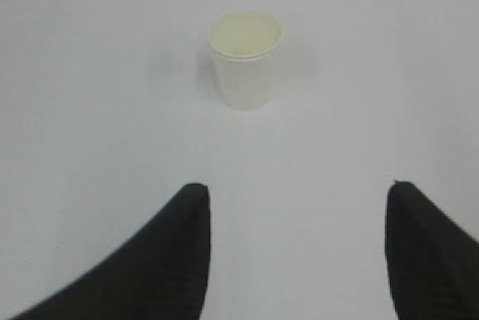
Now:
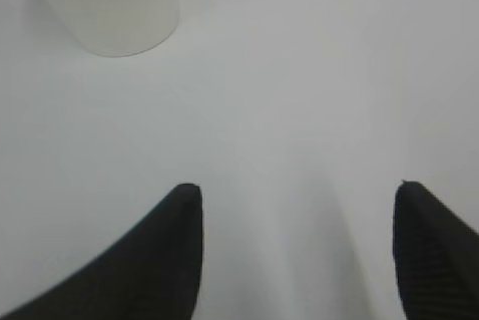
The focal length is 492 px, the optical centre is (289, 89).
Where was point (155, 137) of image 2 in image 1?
[252, 150]
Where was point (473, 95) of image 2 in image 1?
[383, 162]
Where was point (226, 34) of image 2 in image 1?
[286, 110]
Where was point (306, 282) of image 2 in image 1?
[302, 215]
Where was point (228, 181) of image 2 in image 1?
[280, 174]
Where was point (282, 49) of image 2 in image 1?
[309, 123]
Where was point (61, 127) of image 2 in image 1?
[214, 137]
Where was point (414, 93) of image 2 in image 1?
[360, 156]
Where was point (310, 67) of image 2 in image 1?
[320, 134]
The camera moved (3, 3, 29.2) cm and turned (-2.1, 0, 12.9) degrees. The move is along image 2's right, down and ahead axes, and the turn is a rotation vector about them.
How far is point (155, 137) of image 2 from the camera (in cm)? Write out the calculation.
Same point in image 1: (252, 150)
Lens distortion: small
With the camera's turn undone = (252, 150) rotated by (2.1, 0, -12.9) degrees = (265, 139)
Shift in x = 265 - 155 = 110 px
Pixels from centre = 265 - 289 = -24 px
Depth = (focal length * move right - pixels from centre * move ahead) / shift = (492 * 3 - (-24) * 29.2) / 110 = (1476 - (-700.8)) / 110 = 2176.8 / 110 = 19.8 cm
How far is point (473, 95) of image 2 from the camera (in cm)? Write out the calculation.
Same point in image 1: (383, 162)
Lens distortion: small
With the camera's turn undone = (383, 162) rotated by (2.1, 0, -12.9) degrees = (394, 121)
Shift in x = 394 - 473 = -79 px
Pixels from centre = 394 - 289 = 105 px
Depth = (focal length * move right - pixels from centre * move ahead) / shift = (492 * 3 - 105 * 29.2) / (-79) = (1476 - 3066) / (-79) = -1590 / (-79) = 20.1 cm
